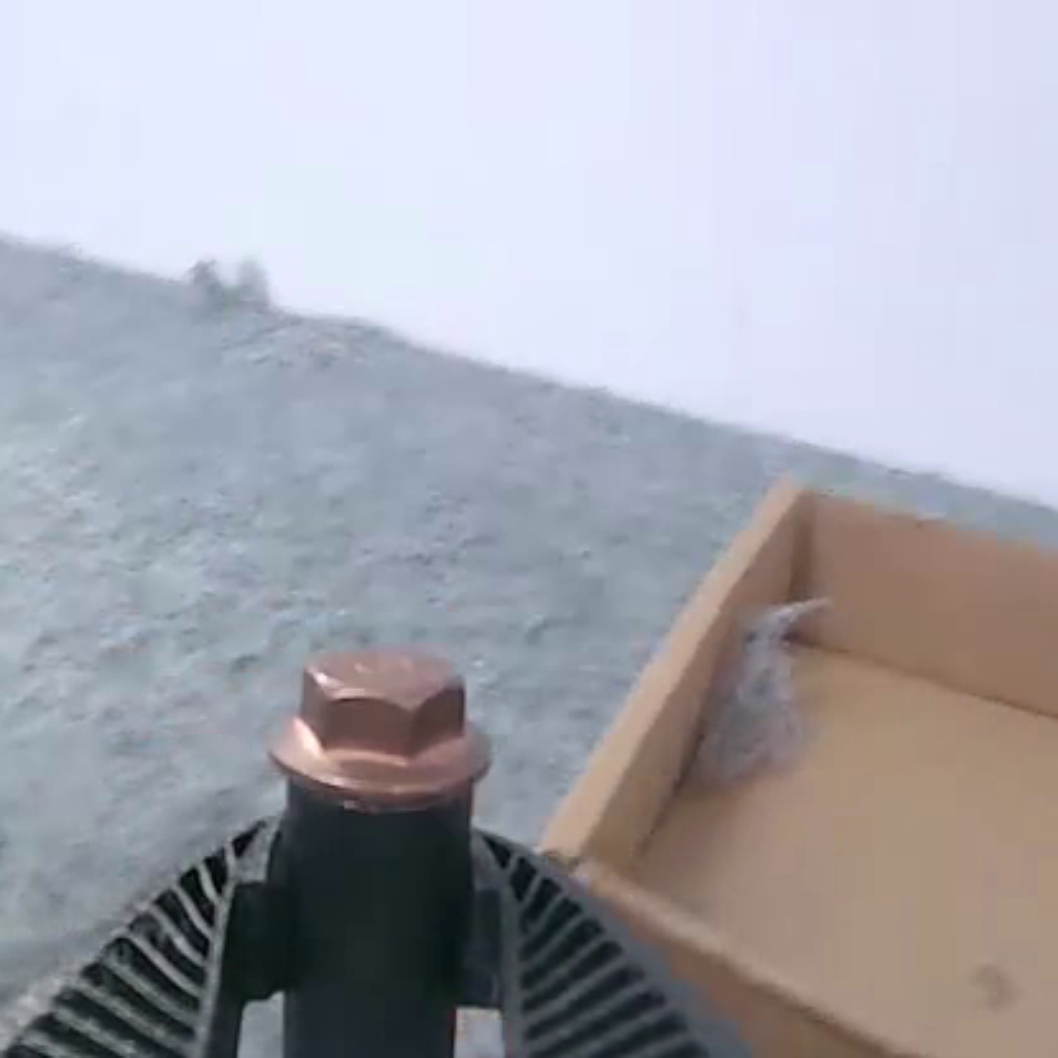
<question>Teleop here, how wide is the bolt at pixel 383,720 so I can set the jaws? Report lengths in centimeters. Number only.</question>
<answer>2</answer>
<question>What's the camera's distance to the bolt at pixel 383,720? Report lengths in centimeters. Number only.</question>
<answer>11</answer>
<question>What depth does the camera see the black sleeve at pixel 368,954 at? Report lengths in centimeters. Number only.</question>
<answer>12</answer>
